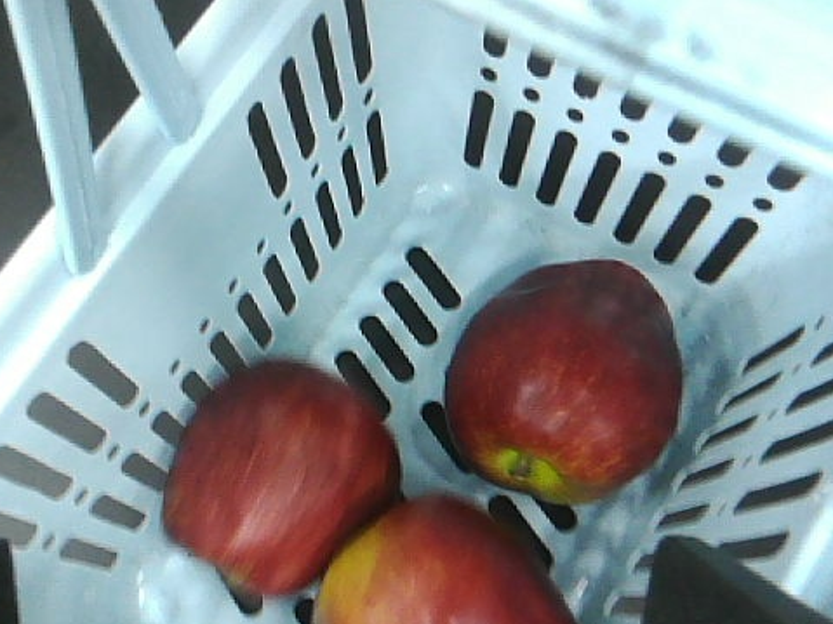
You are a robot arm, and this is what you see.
offset to the basket @ (390, 153), gripper frame: right 23 mm, up 38 mm, forward 219 mm
TCP lateral offset to the red apple @ (286, 464): left 13 mm
forward gripper travel left to the red apple @ (286, 464): 142 mm
